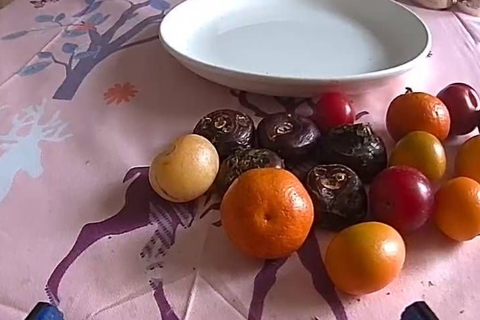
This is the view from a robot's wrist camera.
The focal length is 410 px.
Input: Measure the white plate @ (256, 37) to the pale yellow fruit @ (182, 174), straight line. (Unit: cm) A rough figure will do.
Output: 23 centimetres.
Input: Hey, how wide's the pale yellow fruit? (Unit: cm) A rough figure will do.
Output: 4 centimetres.
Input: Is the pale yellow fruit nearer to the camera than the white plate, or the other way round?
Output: The pale yellow fruit.
